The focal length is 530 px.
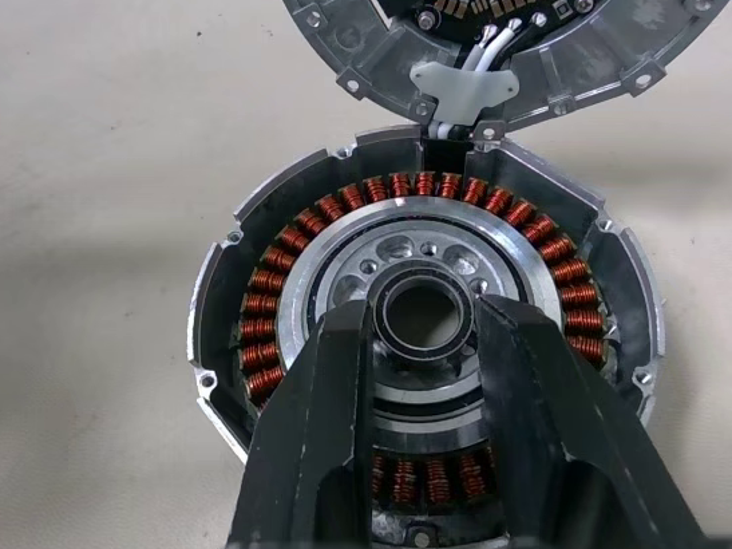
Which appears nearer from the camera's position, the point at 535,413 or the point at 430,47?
the point at 535,413

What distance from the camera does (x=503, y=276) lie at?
108 millimetres

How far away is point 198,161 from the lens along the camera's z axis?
0.163 meters

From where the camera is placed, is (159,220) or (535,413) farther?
(159,220)

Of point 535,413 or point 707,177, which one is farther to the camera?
point 707,177

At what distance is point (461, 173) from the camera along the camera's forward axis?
12.8 cm

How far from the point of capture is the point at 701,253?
13.3 cm

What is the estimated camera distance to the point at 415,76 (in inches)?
4.44

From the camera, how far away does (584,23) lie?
0.333ft

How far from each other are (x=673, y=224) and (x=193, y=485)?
0.136m

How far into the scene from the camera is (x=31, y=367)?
0.439 feet

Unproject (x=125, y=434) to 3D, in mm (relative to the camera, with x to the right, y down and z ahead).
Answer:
(-57, 38, 123)

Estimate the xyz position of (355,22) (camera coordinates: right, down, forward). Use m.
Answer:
(-0.002, -0.053, 0.107)

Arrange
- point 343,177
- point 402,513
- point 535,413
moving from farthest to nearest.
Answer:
point 343,177, point 402,513, point 535,413

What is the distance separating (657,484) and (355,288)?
66 mm

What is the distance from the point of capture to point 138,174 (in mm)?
163

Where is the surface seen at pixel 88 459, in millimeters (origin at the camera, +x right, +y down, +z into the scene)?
(-65, 43, 121)

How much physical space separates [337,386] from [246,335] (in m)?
0.046

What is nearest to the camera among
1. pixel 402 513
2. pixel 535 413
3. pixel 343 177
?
pixel 535 413

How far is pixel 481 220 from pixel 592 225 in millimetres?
24

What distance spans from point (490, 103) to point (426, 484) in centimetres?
8.0

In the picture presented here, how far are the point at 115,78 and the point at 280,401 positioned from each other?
0.168m

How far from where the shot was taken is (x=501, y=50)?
0.107m
